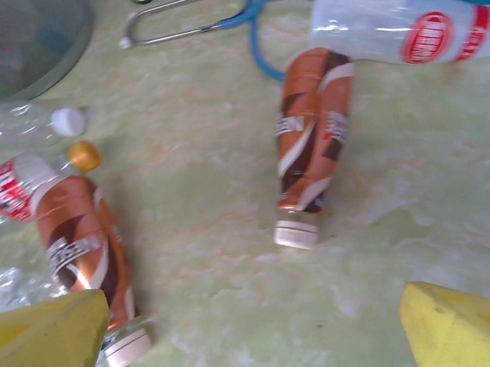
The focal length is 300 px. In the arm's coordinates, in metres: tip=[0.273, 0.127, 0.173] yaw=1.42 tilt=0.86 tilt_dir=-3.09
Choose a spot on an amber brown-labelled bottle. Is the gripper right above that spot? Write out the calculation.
Amber brown-labelled bottle: pixel (310, 146)
Going straight down, the gripper lands at: (298, 305)
Gap right in the picture ≈ 0.023 m
Gap up in the picture ≈ 0.113 m
Picture right, in the arm's axes = (cos(yaw), sin(yaw)) = (cos(1.42), sin(1.42)) = (0.150, 0.989)
Picture up, in the arm's axes = (-sin(yaw), cos(yaw)) = (-0.989, 0.150)
Move = gap right × picture right + gap up × picture up = 0.023 × (0.150, 0.989) + 0.113 × (-0.989, 0.150) = (-0.108, 0.040) m
New position = tip + move = (0.273, 0.127) + (-0.108, 0.040) = (0.165, 0.167) m
Length of the move = √((-0.108)² + 0.040²) = 0.115 m
Lined up (within 0.02 m)? 0.115 ≥ 0.02, so no
